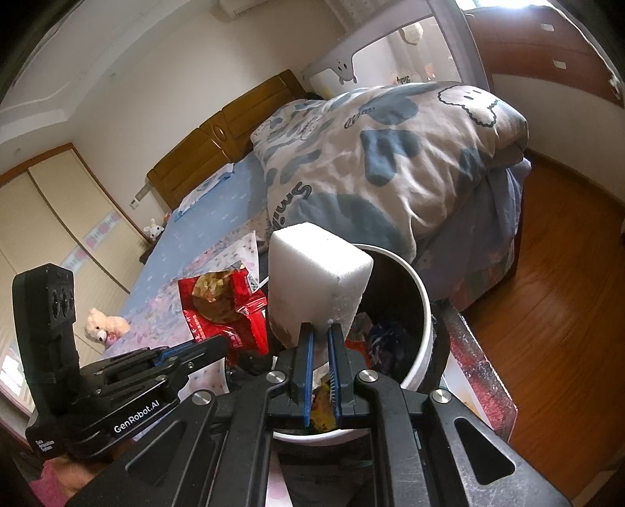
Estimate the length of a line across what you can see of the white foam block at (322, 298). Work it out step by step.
Real size ≈ 5.0 cm
Edges: (269, 274), (355, 313)
Size in pixels = √((355 − 269)² + (313 − 274)²) = 94 px
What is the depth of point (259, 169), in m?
1.30
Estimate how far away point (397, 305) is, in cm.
22.8
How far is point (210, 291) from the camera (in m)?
0.16
